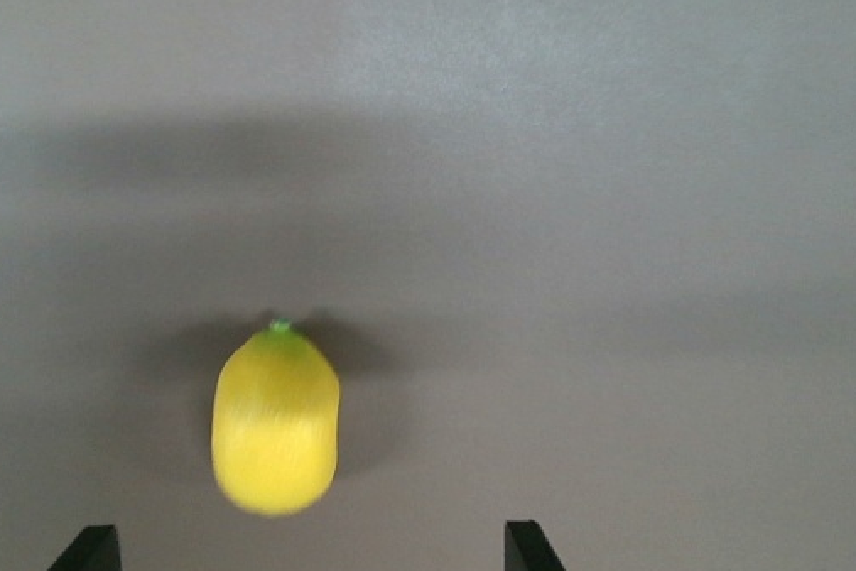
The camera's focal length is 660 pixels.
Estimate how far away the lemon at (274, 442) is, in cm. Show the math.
True size: about 9.0 cm
Opposite edges: (272, 516), (278, 320)
Apparent size = sqrt((278 - 272)^2 + (516 - 320)^2) = 196 px
Distance = focal length * true size / apparent size = 660 * 9.0 / 196 = 30.3 cm
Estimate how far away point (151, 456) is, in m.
0.346
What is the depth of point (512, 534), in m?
0.142
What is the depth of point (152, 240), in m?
0.313
